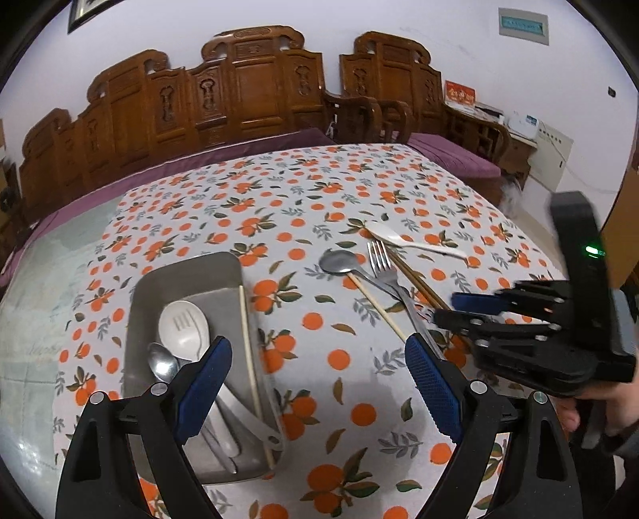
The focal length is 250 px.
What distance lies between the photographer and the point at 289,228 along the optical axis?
35.5 centimetres

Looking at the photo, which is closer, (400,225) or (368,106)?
(400,225)

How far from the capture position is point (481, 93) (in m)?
1.162

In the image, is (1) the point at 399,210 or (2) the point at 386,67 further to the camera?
(2) the point at 386,67

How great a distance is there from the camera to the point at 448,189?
471 millimetres

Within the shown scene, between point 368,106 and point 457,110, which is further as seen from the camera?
point 457,110

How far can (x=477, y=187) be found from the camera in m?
0.930

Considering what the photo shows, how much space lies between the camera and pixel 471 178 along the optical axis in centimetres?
88.0

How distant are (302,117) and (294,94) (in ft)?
0.457

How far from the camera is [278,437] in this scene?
0.156 m

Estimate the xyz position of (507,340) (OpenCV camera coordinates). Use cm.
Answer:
(11.9, 4.3, 11.7)

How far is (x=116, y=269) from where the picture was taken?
0.299 m

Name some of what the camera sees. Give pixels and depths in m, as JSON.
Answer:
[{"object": "slotted white spoon", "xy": [185, 327], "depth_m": 0.212}, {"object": "metal spoon", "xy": [162, 361], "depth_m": 0.187}, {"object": "metal tray", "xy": [187, 275], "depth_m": 0.241}, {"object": "table", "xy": [360, 200], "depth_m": 0.416}, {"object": "pale chopstick", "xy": [249, 359], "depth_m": 0.213}]

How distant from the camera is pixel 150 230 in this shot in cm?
36.5

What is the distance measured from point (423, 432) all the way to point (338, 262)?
21.4 cm

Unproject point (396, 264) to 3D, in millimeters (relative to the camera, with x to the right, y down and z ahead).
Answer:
(100, -9, 304)

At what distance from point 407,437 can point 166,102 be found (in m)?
1.467

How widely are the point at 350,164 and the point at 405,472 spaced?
0.572 metres
